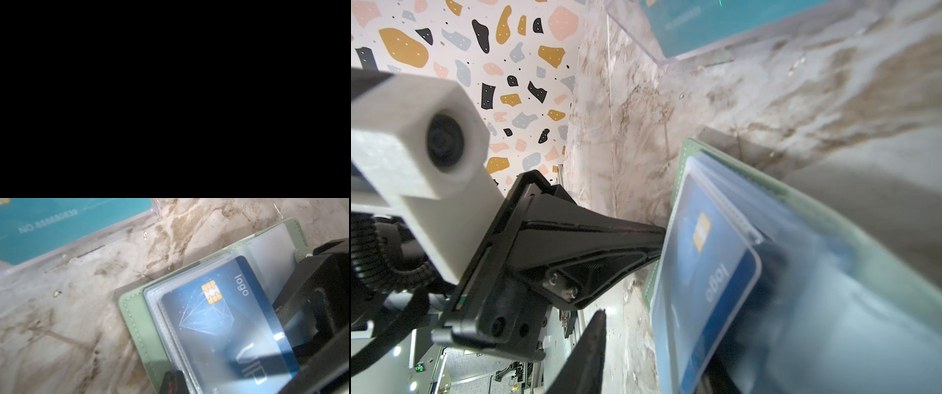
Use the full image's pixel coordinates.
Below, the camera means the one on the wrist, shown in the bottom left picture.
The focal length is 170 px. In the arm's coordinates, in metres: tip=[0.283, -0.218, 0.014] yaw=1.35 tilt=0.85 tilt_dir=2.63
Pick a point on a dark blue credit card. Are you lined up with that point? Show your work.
Dark blue credit card: pixel (218, 314)
Spot straight below the gripper: (168, 382)
Error right in the image ≈ 0.022 m
Error up in the image ≈ 0.035 m
Image right, in the arm's axes = (cos(yaw), sin(yaw)) = (cos(1.35), sin(1.35)) = (0.219, 0.976)
Image up, in the arm's axes = (-sin(yaw), cos(yaw)) = (-0.976, 0.219)
Move = error right · image right + error up · image up = 0.022 · (0.219, 0.976) + 0.035 · (-0.976, 0.219) = (-0.029, 0.029) m
Target = tip + move = (0.283, -0.218) + (-0.029, 0.029) = (0.254, -0.189) m
Distance to move = √((-0.029)² + 0.029²) = 0.041 m
Lined up (within 0.02 m)? 0.041 ≥ 0.02, so no
